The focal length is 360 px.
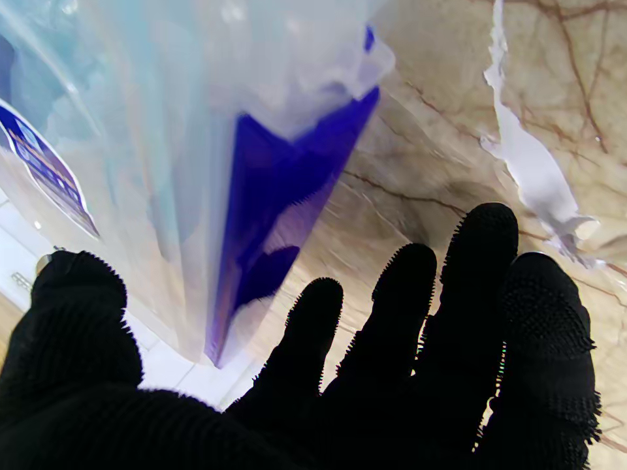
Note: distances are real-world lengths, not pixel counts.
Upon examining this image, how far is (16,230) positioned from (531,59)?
52.4cm

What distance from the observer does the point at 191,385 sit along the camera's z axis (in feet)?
1.31

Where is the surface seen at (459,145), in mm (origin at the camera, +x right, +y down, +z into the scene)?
(44, -27, 107)

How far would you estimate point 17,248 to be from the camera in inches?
16.41

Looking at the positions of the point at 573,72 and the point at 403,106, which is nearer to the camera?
the point at 573,72

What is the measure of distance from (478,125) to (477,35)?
0.90 inches

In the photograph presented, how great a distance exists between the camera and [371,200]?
0.14 metres

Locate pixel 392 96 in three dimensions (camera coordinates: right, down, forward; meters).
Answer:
(0.024, -0.042, 0.110)

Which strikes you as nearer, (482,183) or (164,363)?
(482,183)

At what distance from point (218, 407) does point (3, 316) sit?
0.25 metres

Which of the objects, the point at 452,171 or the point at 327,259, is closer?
the point at 452,171

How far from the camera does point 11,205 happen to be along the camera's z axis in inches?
17.10

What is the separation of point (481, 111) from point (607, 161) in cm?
3.3

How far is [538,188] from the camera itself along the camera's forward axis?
0.10m

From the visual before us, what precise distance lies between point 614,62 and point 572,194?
34mm

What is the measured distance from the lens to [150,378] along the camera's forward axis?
0.39m

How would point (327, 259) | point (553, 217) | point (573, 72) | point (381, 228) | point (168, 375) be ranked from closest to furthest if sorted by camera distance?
point (573, 72)
point (553, 217)
point (381, 228)
point (327, 259)
point (168, 375)

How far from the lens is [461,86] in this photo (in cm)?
9.6

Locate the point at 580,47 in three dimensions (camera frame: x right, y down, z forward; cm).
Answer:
(5.8, -4.1, 7.6)

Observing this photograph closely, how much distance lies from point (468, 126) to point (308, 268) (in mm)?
127

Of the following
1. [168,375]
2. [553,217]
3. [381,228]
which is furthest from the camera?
[168,375]

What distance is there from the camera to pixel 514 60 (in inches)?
3.36

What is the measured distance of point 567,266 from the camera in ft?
0.36
